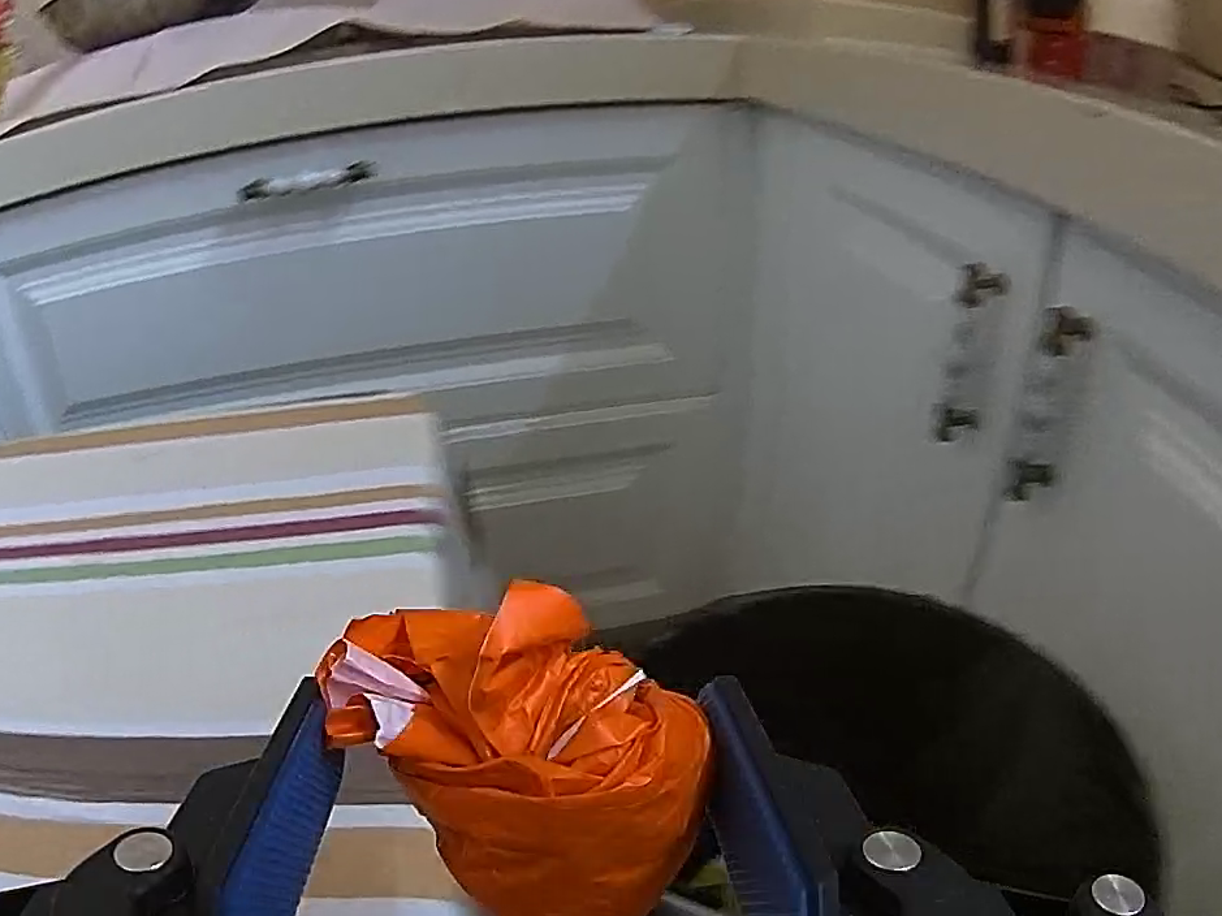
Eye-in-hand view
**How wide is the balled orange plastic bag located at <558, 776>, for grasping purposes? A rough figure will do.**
3 centimeters.

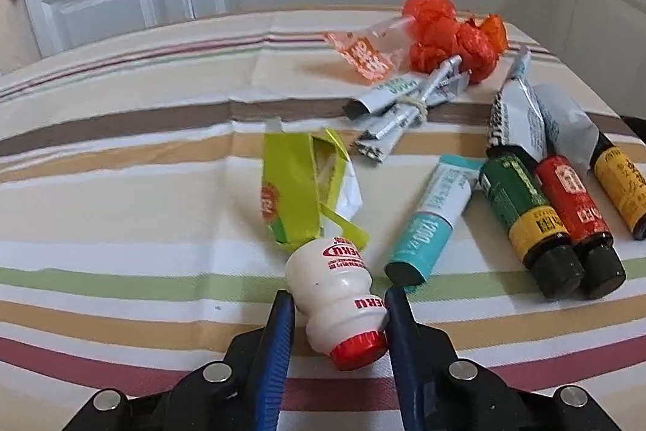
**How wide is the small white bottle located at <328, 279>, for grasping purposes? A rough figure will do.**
2 centimeters.

